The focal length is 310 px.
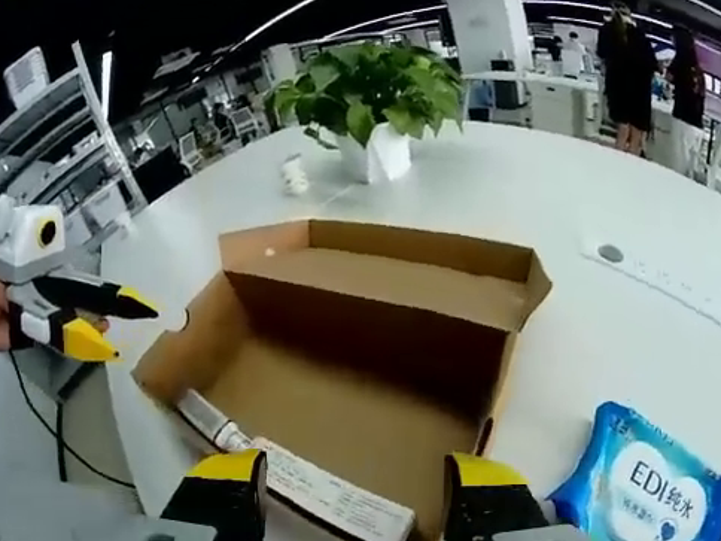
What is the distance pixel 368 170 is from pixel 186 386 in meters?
0.506

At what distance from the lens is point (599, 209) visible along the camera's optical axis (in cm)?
41.8

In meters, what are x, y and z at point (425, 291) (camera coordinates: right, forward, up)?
(0.053, 0.254, -0.017)

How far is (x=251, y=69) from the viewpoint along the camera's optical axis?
5031 millimetres

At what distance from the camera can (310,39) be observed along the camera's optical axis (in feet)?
16.128

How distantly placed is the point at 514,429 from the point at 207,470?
22.5 centimetres

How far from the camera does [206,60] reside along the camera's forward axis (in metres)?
4.552

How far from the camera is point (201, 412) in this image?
24.5 centimetres

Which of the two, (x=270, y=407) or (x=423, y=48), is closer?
(x=270, y=407)

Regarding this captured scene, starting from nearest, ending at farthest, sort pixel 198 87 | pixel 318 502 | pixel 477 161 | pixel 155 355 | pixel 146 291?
pixel 318 502 < pixel 155 355 < pixel 146 291 < pixel 477 161 < pixel 198 87

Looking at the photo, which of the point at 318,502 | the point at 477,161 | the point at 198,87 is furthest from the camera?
the point at 198,87

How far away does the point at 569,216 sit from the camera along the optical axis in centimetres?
41.6

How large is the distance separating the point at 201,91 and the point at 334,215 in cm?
624.8

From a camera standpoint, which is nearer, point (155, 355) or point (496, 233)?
point (155, 355)

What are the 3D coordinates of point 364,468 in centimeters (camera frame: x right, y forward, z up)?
(0.4, 20.8, -15.1)

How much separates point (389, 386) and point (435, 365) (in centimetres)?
5.5

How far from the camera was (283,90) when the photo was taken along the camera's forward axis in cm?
51.9

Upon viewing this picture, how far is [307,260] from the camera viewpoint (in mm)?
364

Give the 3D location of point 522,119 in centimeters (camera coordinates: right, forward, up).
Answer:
(204.2, 332.5, 198.1)

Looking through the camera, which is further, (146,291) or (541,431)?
(146,291)

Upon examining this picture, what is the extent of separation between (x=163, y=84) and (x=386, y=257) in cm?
658.4

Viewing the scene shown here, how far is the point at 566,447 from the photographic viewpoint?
0.588ft

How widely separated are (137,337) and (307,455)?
38.5 centimetres
